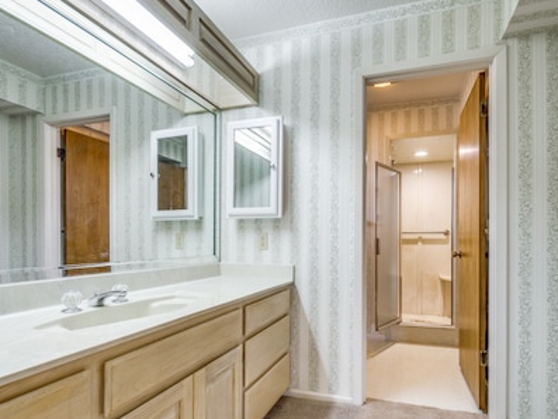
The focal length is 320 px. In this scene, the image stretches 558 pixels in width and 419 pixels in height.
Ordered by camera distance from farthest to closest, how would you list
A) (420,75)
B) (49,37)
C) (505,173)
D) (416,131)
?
(416,131) > (420,75) > (505,173) > (49,37)

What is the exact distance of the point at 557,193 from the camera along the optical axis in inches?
60.7

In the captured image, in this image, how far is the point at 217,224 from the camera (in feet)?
7.54

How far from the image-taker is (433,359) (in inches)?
101

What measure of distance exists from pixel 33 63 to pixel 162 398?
1.28 meters

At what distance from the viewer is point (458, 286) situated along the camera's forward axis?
7.90 feet

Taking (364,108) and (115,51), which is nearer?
(115,51)

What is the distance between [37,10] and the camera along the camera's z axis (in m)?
1.36

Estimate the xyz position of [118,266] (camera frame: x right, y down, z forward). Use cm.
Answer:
(-75, 29, 164)

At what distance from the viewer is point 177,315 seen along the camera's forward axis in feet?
3.55

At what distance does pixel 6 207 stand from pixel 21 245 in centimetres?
14

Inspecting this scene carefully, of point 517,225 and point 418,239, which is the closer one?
point 517,225

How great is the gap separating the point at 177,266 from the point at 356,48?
1.71m

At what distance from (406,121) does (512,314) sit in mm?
2218

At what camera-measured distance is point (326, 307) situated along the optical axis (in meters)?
1.98

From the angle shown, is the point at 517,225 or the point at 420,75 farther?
the point at 420,75

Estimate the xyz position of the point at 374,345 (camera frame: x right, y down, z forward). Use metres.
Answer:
(1.00, 1.40, 3.05)

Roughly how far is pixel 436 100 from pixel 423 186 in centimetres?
119

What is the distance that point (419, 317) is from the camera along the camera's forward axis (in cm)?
370

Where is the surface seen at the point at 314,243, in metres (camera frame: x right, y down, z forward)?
(0.25, 0.24, 2.06)

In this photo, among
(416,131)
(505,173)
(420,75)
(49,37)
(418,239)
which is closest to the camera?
(49,37)

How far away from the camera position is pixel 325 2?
2022mm

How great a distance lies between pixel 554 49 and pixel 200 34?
1845mm
